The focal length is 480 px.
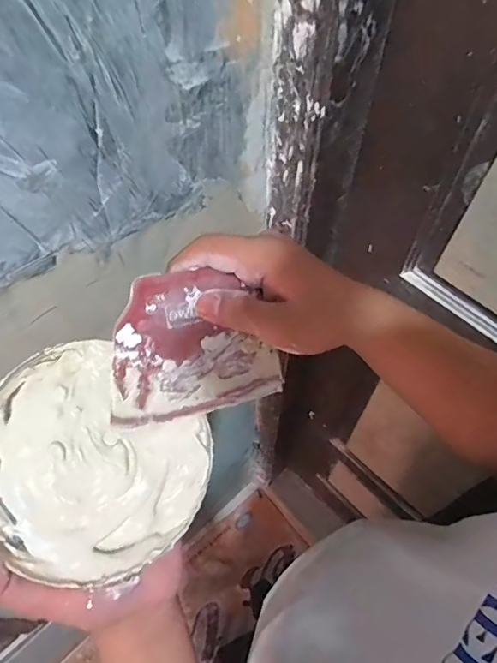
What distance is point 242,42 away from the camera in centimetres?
37.5

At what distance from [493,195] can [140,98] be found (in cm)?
31.3

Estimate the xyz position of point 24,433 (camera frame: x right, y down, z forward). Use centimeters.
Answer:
(-14.4, 6.5, 30.8)

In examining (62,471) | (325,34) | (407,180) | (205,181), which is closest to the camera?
(62,471)

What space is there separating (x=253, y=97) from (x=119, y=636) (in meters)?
0.428

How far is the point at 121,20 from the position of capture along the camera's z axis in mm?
301

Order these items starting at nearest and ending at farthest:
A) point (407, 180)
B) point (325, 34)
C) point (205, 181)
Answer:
point (325, 34) < point (205, 181) < point (407, 180)

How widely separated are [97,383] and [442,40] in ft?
1.237

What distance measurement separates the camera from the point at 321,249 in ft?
2.014

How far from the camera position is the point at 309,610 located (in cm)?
39.2

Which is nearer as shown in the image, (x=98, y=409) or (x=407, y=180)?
(x=98, y=409)

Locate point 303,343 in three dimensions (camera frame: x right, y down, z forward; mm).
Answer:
(36, 7, 309)

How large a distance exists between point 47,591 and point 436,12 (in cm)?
48.9

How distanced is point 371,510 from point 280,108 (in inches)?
38.12

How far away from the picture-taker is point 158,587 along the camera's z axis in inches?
12.35

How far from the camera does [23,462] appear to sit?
0.995 ft

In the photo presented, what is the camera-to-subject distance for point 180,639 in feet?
1.075

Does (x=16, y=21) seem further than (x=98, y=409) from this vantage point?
No

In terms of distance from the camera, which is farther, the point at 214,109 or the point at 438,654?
the point at 214,109

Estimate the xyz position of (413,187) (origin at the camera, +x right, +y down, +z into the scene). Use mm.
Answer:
(173, -152, 503)

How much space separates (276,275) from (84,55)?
0.182 metres

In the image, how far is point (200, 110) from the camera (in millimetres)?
391

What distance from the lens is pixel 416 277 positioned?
0.573 m
